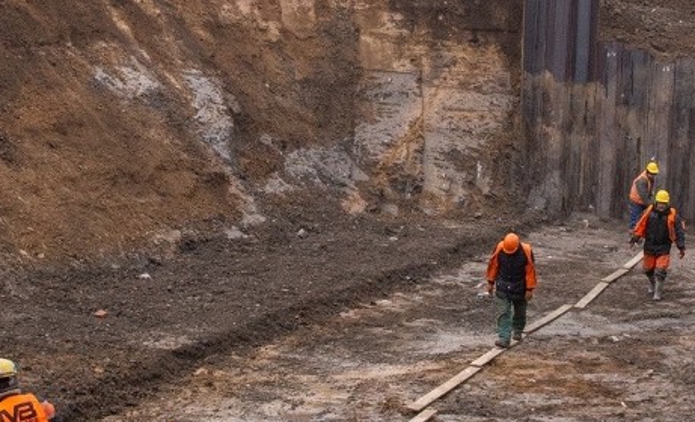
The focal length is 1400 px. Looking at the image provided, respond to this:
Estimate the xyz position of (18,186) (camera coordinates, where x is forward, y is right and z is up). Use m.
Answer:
(18.04, -4.23, 0.32)

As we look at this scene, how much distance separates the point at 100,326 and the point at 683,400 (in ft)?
20.4

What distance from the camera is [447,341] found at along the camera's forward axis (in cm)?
1590

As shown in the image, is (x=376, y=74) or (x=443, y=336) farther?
(x=376, y=74)

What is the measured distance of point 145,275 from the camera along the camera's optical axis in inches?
705

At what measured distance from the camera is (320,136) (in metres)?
24.5

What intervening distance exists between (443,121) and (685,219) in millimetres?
4705

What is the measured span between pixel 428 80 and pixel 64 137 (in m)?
8.70

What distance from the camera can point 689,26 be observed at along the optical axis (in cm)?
2749

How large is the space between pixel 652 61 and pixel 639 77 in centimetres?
35

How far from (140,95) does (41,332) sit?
25.5ft

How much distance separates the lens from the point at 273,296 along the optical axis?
17.1m

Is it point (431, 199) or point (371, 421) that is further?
point (431, 199)

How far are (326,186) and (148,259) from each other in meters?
5.90

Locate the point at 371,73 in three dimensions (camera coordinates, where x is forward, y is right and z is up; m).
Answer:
(26.25, 0.45, 2.59)

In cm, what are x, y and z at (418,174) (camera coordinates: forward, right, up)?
(2494, 127, 66)

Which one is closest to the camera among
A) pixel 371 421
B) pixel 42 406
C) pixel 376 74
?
pixel 42 406

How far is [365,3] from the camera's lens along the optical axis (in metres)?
27.0

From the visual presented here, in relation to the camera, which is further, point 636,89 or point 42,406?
point 636,89

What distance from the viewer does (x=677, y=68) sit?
2413 cm

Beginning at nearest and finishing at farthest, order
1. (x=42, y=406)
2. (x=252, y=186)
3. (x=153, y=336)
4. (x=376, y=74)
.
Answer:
(x=42, y=406) → (x=153, y=336) → (x=252, y=186) → (x=376, y=74)

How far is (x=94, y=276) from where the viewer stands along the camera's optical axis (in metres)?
17.3

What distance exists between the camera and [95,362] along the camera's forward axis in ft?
44.8
